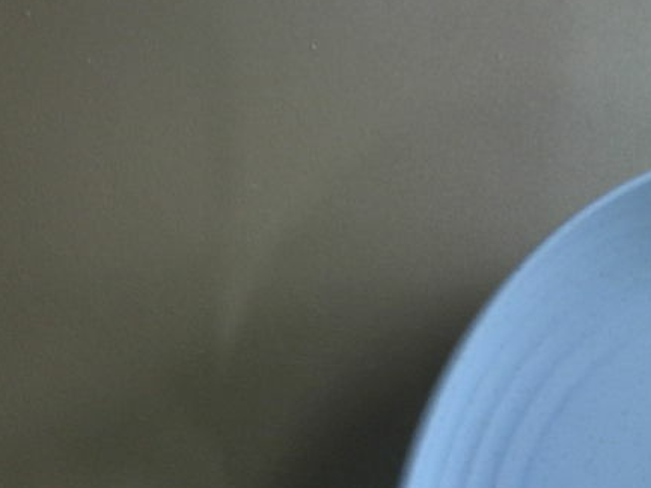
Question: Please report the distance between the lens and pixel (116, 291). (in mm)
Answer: 179

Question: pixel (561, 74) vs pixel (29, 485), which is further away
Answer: pixel (561, 74)

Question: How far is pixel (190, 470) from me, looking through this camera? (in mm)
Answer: 181

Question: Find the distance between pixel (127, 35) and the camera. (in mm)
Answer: 184

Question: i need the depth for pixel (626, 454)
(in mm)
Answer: 198

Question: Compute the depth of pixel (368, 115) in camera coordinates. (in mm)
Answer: 200

